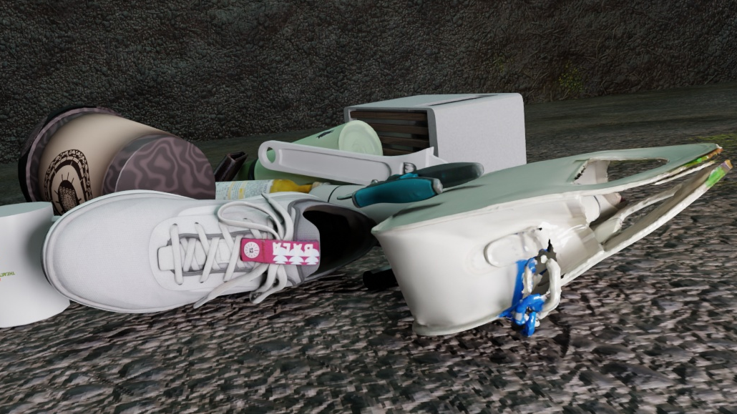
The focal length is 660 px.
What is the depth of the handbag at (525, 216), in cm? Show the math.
Edges: (406, 300), (729, 161)
Real size ≈ 22.7 cm
Size in the image = √((729 − 406)² + (300 − 161)²) = 352 px
Distance from the camera = focal length × real size / size in the image = 660 × 22.7 / 352 = 42.6 cm
